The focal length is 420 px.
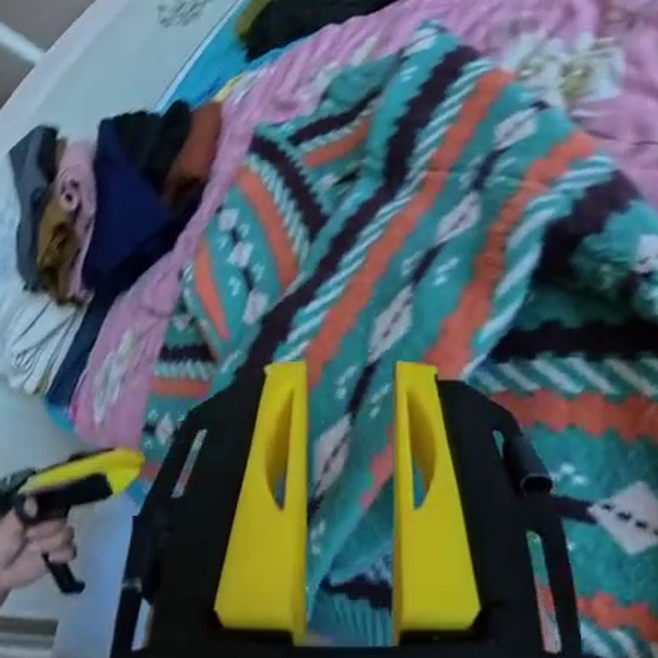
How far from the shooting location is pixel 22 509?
0.241m

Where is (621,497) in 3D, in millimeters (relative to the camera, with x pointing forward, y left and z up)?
(152, -135, -75)

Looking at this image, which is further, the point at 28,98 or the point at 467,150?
the point at 28,98

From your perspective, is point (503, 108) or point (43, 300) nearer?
point (503, 108)

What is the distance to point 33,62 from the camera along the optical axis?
1.032 metres

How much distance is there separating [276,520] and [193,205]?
0.695 metres

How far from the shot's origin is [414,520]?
7.0cm

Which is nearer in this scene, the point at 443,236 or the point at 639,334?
the point at 639,334

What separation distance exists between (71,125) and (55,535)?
1.357 meters

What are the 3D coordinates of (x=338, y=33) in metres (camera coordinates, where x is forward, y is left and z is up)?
(0.656, -0.015, 0.541)

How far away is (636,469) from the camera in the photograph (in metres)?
0.152

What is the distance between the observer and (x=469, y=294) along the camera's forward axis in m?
0.214

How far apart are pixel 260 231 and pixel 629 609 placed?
0.440 metres

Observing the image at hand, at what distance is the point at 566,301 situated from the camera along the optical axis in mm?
210

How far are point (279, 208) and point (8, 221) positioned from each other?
1084 mm

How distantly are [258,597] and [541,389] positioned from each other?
0.620ft

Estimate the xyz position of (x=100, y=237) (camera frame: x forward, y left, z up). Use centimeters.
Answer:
(63.7, 38.7, 15.9)

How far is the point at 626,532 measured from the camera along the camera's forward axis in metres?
0.144

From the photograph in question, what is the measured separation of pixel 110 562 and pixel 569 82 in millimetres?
740

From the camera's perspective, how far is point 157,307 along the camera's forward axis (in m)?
0.596

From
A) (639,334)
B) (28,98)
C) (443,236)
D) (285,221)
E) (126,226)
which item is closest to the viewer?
(639,334)

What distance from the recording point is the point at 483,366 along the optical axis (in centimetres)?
23.0

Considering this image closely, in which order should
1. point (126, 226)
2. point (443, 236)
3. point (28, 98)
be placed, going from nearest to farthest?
point (443, 236) → point (126, 226) → point (28, 98)
